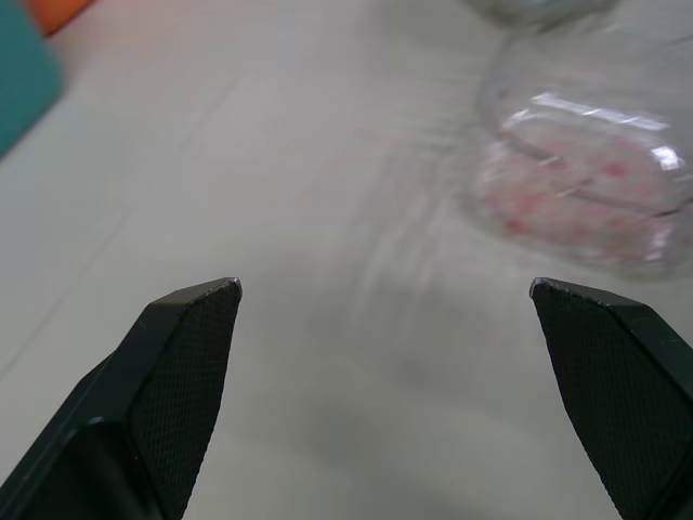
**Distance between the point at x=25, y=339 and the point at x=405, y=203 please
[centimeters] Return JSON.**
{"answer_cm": 22.8}

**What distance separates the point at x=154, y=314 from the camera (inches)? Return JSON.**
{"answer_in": 2.8}

